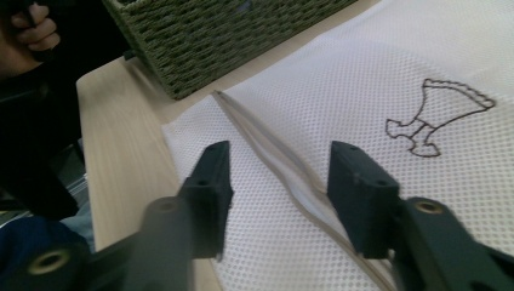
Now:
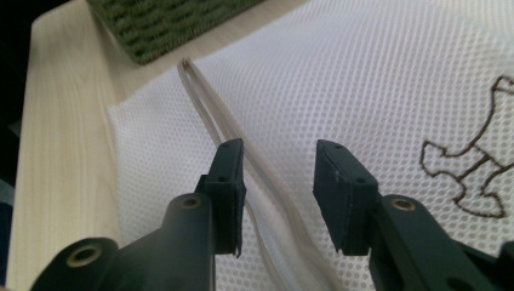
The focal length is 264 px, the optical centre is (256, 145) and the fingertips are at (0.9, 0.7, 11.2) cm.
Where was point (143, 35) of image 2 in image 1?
[181, 78]
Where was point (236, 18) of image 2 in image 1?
[247, 64]
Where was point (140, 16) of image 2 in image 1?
[180, 64]
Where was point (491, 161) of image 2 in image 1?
[428, 126]
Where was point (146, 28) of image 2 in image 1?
[183, 72]
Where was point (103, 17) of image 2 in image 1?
[155, 65]
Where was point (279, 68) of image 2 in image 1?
[286, 89]
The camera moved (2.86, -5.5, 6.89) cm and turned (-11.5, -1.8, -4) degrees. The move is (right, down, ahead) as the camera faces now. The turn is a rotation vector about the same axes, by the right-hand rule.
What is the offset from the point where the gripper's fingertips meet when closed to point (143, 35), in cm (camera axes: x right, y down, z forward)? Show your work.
Same point in image 1: (181, 78)
Lens distortion: small
Corrected for the turn = (181, 78) rotated by (11.5, 1.8, 4) degrees = (192, 13)
Parallax in x = 192 − 143 = 49 px
Pixels from centre = 192 − 256 = -64 px
Depth = (focal length × move right − pixels from centre × move ahead) / parallax = (264 × 2.86 − (-64) × 6.89) / 49 = (755.04 − (-440.96)) / 49 = 1196 / 49 = 24.4 cm
Right of the camera = (x − centre x) × depth / focal length = (143 − 256) × 24.4 / 264 = -10.4 cm
Down from the camera = (y − centre y) × depth / focal length = (35 − 145) × 24.4 / 264 = -10.2 cm
Offset = (right, down, depth) − fingertips = (-10.4, -10.2, 24.4) − (0.9, 0.7, 11.2) = (-11.3, -10.9, 13.2) cm
Between the fingers? no
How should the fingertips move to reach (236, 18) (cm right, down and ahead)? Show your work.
Same point in image 1: (247, 64)
Lens distortion: small
Corrected for the turn = (247, 64) rotated by (11.5, 1.8, 4) degrees = (263, 1)
Parallax in x = 263 − 236 = 27 px
Pixels from centre = 263 − 256 = 7 px
Depth = (focal length × move right − pixels from centre × move ahead) / parallax = (264 × 2.86 − 7 × 6.89) / 27 = (755.04 − 48.23) / 27 = 706.81 / 27 = 26.2 cm
Right of the camera = (x − centre x) × depth / focal length = (236 − 256) × 26.2 / 264 = -2.0 cm
Down from the camera = (y − centre y) × depth / focal length = (18 − 145) × 26.2 / 264 = -12.6 cm
Offset = (right, down, depth) − fingertips = (-2.0, -12.6, 26.2) − (0.9, 0.7, 11.2) = (-2.9, -13.3, 15.0) cm
Between the fingers? no
